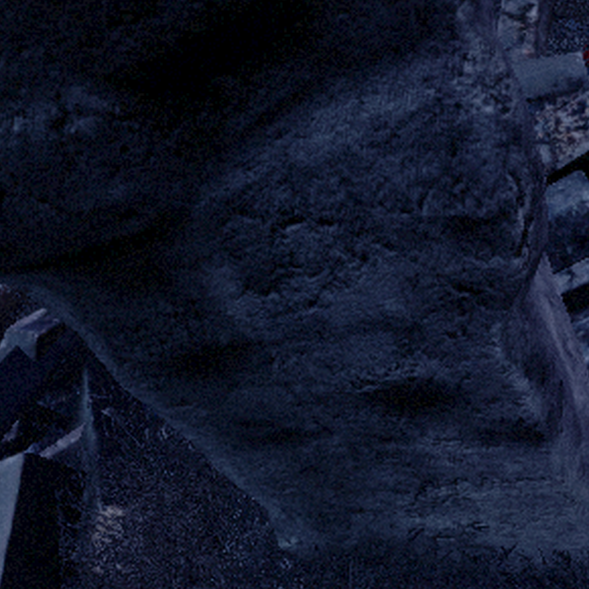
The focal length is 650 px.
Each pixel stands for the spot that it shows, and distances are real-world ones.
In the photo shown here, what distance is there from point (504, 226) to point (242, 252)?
14.2 inches

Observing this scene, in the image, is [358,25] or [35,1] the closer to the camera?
[35,1]

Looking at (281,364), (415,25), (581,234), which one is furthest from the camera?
(581,234)

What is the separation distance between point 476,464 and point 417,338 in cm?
45

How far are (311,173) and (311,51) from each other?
156mm

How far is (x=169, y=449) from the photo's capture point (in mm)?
2673

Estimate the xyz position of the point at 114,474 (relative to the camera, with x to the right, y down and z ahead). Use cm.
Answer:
(-57, 54, 226)

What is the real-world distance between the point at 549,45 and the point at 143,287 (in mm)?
2602

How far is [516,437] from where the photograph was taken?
127 centimetres

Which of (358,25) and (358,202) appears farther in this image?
(358,202)

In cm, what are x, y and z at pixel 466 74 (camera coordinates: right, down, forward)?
(21, -26, 74)

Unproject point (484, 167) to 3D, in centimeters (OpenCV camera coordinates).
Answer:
(23, -15, 76)

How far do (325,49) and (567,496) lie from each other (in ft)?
3.63

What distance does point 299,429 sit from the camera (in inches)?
54.9

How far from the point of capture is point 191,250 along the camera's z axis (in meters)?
0.92

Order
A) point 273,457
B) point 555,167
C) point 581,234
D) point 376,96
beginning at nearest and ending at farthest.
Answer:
point 376,96, point 273,457, point 581,234, point 555,167

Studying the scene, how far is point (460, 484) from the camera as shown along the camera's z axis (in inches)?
58.1

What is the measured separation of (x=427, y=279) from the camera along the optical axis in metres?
0.92

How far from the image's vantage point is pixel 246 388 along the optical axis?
49.7 inches

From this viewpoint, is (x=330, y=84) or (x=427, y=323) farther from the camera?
(x=427, y=323)

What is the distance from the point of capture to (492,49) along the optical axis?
0.74 metres

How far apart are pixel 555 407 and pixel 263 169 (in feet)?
2.51

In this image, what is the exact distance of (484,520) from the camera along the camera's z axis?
163 centimetres
